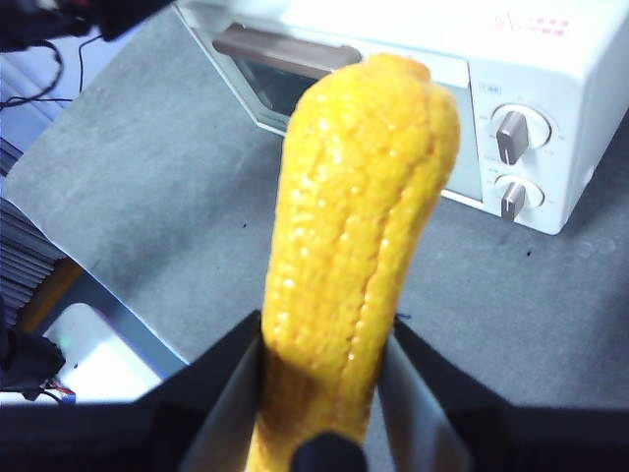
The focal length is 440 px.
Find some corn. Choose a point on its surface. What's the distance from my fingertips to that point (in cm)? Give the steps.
Where the fingertips would meet: pixel (322, 320), depth ≈ 13.4 cm
Corn: pixel (360, 225), depth ≈ 9.2 cm
Ahead = object depth − fingertip depth = 9.2 − 13.4 = -4.2 cm
Right of the fingertips ≈ 0.8 cm
Down from the fingertips ≈ -2.8 cm
Straight-line distance = √(ahead² + right² + down²) = √((-4.2)² + 0.8² + (-2.8)²) = 5.1 cm
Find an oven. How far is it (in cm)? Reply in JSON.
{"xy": [550, 109], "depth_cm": 25.5}
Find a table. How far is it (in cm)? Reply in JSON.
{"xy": [166, 166], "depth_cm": 63.2}
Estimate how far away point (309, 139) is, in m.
0.091
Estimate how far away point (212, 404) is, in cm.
8.0
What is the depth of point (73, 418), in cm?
5.6
